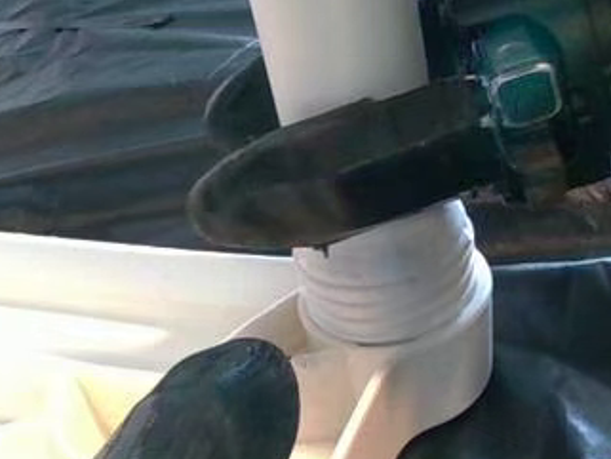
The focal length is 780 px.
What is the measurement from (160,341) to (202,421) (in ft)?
0.501

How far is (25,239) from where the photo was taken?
0.253m

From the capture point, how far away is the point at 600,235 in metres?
0.235

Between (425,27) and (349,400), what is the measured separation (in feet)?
0.293

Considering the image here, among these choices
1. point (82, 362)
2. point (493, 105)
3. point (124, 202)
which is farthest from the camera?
point (124, 202)

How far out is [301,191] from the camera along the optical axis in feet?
0.504

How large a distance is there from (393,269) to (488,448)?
50 mm

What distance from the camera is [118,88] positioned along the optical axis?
0.398 metres

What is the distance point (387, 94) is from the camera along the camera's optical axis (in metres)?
0.165

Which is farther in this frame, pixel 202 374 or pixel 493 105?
pixel 493 105

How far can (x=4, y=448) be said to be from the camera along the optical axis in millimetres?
202

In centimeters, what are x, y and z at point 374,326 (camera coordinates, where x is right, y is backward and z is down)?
(1.7, -18.4, 2.3)

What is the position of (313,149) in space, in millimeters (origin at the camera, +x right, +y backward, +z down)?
(2, -153, -15)

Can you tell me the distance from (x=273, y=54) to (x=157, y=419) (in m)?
0.108

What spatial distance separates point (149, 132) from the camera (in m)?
0.350

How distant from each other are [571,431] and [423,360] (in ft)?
0.131

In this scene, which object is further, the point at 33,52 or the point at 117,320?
the point at 33,52

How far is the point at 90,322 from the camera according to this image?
9.41 inches

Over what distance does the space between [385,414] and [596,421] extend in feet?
0.170

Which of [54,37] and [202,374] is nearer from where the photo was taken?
[202,374]

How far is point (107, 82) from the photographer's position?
0.406m

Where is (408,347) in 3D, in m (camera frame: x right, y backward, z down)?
(0.025, -0.184, 0.028)

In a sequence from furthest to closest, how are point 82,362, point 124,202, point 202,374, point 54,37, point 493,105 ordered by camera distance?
point 54,37 → point 124,202 → point 82,362 → point 493,105 → point 202,374
